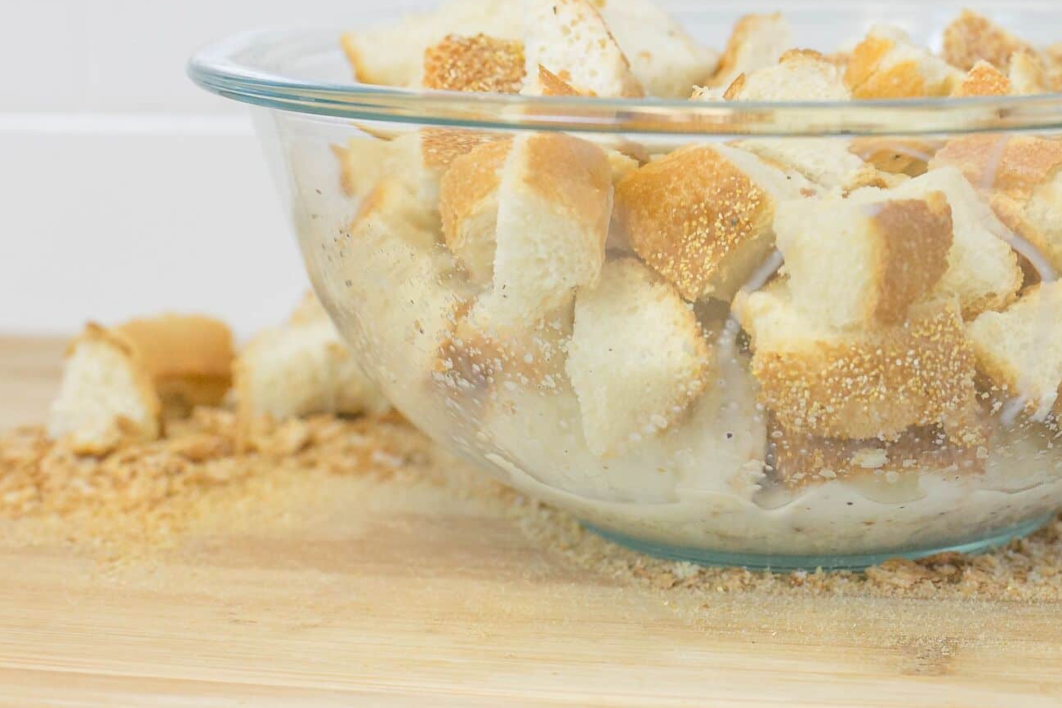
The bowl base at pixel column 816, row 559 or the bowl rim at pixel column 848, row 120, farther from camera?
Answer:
the bowl base
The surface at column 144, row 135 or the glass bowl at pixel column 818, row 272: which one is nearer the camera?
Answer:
the glass bowl at pixel column 818, row 272
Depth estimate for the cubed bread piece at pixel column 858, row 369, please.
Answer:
about 0.459 metres
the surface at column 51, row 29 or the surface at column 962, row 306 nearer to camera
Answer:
the surface at column 962, row 306
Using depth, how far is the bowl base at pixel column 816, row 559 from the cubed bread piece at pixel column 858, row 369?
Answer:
about 0.074 metres
